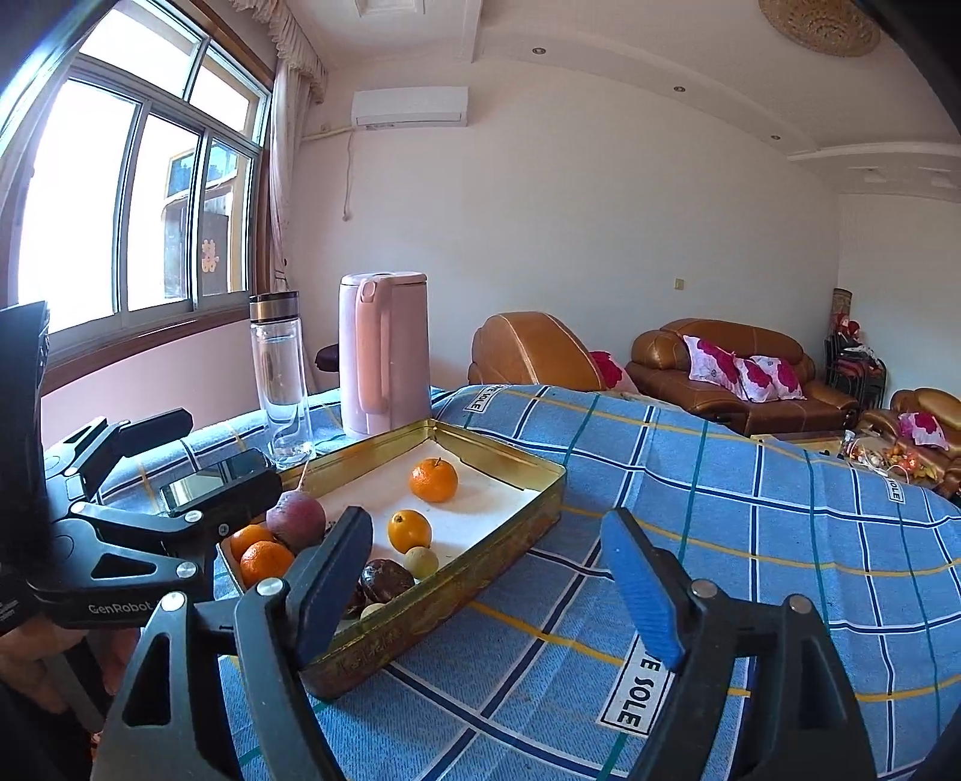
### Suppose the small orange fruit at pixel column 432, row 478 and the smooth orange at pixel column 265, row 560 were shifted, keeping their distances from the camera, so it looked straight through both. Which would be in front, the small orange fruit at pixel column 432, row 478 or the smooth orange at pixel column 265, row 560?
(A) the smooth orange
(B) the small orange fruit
(A) the smooth orange

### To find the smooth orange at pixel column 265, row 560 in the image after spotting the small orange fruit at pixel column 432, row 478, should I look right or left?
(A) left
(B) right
(A) left

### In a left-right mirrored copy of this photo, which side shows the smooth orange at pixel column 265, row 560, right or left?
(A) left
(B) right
(B) right

